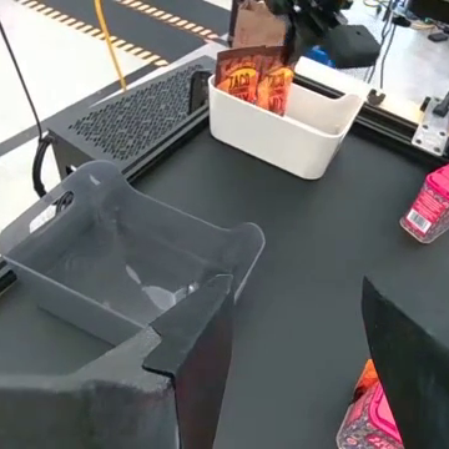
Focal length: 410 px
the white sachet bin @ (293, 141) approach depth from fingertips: 17.1 inches
